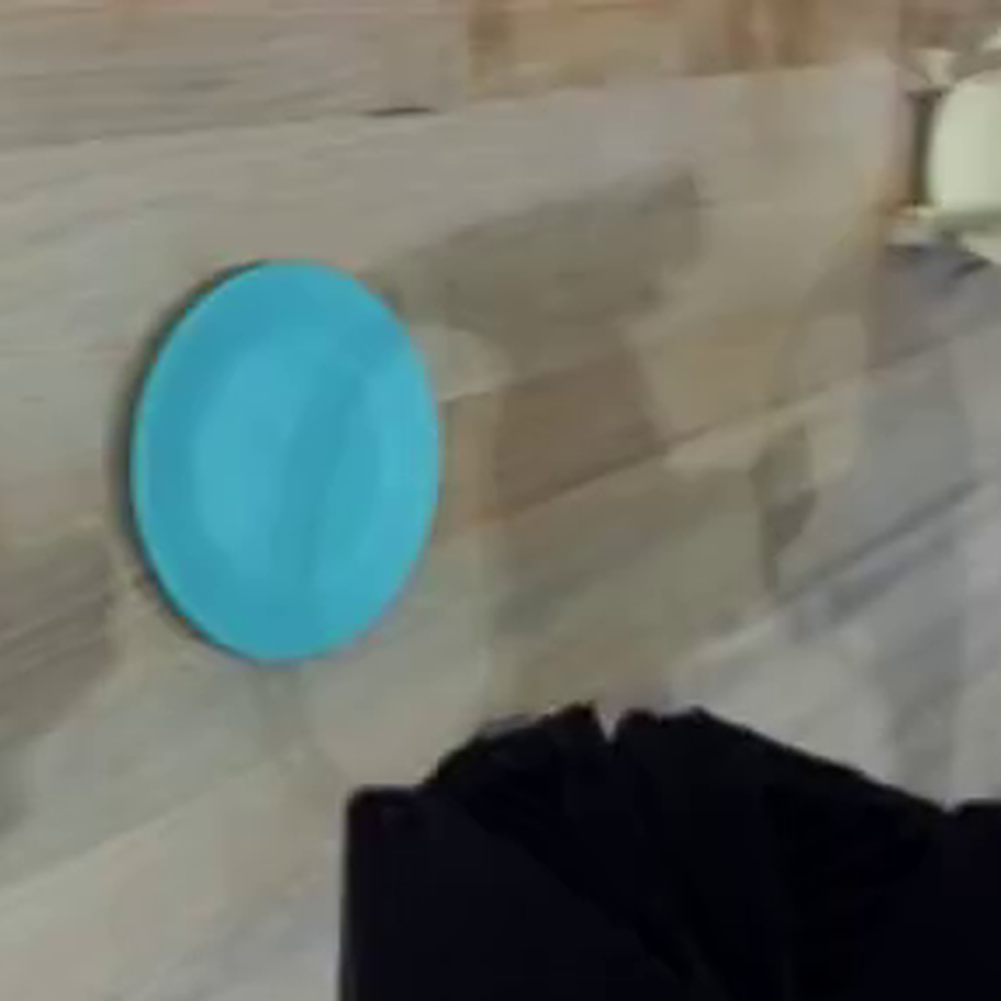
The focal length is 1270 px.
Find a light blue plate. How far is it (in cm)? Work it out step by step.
Location: (281, 425)
Edges: (285, 264), (285, 659)
Size in pixels = 659 - 264 = 395 px
True size ~ 11.5 cm
Depth = focal length * true size / size in pixels = 1270 * 11.5 / 395 = 37.0 cm
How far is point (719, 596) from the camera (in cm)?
54.7
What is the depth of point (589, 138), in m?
0.451
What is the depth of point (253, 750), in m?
0.390
